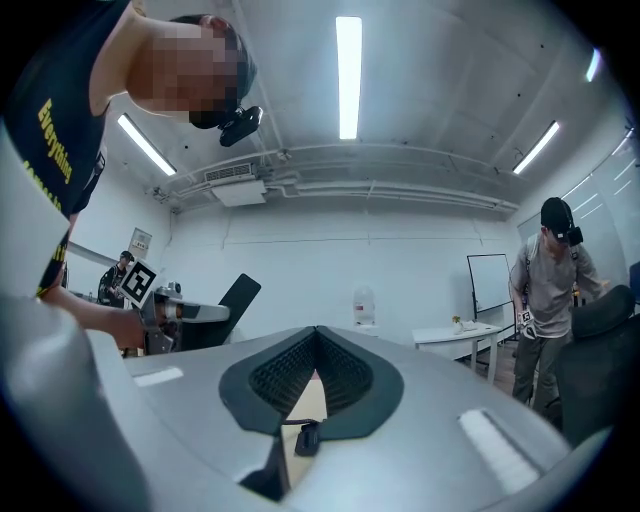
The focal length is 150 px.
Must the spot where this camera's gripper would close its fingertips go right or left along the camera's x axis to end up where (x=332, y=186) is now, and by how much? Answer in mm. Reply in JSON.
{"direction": "right", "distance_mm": 197}

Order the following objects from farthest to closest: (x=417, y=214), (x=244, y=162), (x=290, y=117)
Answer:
(x=417, y=214) → (x=244, y=162) → (x=290, y=117)

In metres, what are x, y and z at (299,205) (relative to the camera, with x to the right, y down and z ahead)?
(-0.360, -0.887, 2.660)

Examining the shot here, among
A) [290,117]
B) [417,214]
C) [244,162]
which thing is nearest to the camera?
[290,117]

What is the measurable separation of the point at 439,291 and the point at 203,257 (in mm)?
4195

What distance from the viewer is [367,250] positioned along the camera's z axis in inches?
90.05

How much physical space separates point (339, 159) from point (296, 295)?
2198mm

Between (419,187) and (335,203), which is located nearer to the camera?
(419,187)

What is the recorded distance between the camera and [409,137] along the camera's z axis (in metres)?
2.044

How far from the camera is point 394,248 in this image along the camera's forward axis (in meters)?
2.265

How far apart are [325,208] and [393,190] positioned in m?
1.166

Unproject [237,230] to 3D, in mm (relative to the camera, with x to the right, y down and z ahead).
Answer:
(-1531, -443, 2608)

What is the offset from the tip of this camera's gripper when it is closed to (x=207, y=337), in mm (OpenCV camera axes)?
(-164, 75, 76)

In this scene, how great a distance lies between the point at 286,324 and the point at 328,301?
2.269 ft

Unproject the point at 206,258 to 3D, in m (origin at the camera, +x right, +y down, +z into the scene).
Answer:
(-2.148, 0.084, 2.485)

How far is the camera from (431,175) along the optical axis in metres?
2.430

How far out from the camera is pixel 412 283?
2062 millimetres

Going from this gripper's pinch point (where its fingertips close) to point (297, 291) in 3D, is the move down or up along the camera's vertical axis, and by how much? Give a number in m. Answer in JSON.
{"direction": "down", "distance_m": 0.498}

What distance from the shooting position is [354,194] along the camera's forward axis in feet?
7.217

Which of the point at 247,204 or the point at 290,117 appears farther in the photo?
the point at 247,204

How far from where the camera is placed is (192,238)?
2674 mm

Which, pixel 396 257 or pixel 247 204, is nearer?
pixel 396 257

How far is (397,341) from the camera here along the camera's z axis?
5.990ft

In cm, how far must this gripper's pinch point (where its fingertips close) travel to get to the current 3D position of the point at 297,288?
214.9

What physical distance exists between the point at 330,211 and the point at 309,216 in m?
0.377

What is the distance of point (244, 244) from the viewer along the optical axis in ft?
8.190

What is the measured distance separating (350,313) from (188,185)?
379.6cm
